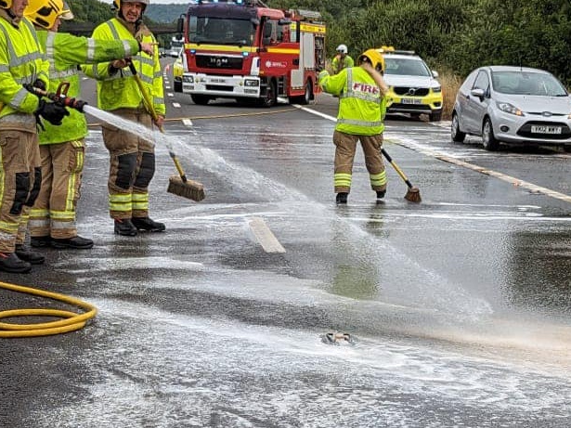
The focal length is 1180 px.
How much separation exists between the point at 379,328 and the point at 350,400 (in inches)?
58.2

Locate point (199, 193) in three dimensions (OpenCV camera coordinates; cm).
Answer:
(-74, -18, 1037)

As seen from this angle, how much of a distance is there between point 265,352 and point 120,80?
470 cm

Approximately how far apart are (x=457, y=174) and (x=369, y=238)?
632 centimetres

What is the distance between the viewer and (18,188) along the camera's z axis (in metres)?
8.06

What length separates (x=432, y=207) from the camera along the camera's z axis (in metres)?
12.4

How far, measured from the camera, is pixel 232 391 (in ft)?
17.2

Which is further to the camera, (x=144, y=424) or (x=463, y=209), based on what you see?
(x=463, y=209)

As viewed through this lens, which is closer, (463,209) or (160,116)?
(160,116)

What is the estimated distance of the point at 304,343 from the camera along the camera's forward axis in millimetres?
6126

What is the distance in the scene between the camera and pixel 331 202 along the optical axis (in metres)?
12.5

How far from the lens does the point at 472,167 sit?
17.2 m

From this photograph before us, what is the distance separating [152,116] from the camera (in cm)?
1021

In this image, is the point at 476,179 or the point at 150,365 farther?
the point at 476,179

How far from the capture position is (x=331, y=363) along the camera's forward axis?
5.72 m

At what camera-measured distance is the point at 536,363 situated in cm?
578

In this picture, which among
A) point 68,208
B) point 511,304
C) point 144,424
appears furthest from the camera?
point 68,208

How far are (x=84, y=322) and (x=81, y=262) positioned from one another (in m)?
2.19

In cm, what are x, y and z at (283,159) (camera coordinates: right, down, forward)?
(-2, -81, 1756)

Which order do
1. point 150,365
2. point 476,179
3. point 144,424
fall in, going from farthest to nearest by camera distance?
point 476,179
point 150,365
point 144,424

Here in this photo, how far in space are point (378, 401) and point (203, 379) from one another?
857 millimetres

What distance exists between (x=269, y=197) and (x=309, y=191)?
31.1 inches

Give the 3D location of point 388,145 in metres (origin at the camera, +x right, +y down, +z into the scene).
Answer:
(1.85, -1.23, 21.16)
